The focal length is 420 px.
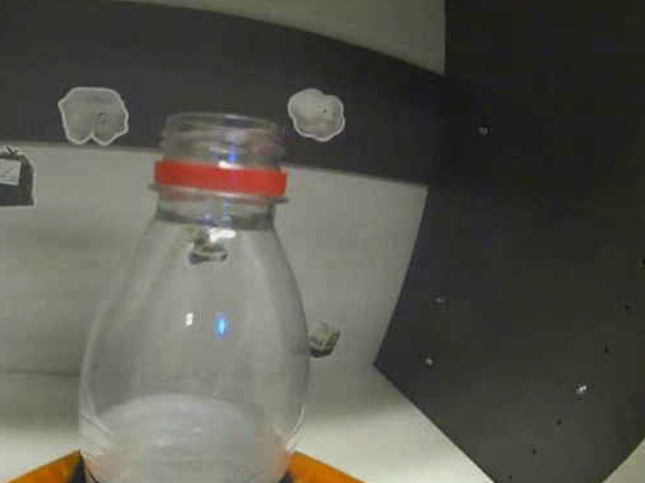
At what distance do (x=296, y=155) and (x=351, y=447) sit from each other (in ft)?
0.822

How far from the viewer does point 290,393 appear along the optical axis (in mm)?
96

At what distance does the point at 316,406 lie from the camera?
1.076 feet

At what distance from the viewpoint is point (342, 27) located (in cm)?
27.8

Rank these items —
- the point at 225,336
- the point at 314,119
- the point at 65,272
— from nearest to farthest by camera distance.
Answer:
the point at 225,336
the point at 65,272
the point at 314,119

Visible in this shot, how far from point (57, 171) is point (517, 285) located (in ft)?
1.083

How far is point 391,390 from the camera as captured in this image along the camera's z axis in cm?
37.5

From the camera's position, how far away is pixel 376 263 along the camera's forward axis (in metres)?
0.375

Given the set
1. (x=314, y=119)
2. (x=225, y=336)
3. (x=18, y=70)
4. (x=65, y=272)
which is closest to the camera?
(x=225, y=336)

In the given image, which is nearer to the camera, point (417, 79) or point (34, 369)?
point (34, 369)

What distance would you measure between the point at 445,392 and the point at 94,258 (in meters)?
0.309

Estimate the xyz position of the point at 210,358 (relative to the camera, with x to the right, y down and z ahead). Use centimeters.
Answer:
(-2.3, 2.9, 8.3)

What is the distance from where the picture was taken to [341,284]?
1.203ft

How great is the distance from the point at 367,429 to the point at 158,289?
28.6 cm

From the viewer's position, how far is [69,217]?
23.6cm

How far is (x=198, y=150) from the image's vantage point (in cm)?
8.3

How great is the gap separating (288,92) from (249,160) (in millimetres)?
216

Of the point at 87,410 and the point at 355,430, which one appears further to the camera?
the point at 355,430

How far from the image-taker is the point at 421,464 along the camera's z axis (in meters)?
0.270

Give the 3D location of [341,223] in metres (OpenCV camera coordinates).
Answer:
(0.016, -0.017, 0.340)

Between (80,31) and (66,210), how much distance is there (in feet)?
0.455

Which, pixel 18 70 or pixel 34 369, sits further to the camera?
pixel 34 369

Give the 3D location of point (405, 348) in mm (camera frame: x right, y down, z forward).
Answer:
(85, 112, 382)
